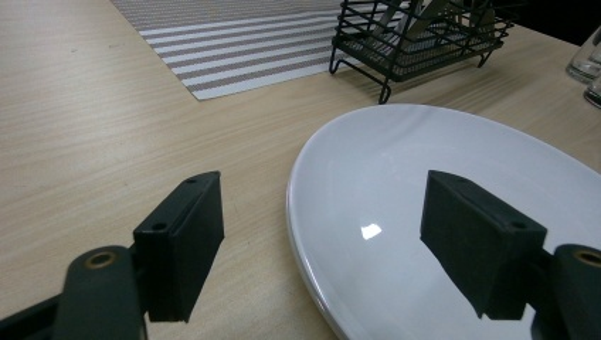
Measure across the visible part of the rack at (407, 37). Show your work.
Actual size ≈ 17.4 cm
Edge pixels: (332, 51), (491, 51)
Apparent size = 491 - 332 = 159 px
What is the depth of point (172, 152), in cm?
19.4
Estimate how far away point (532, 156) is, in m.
0.210
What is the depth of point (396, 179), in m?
0.198
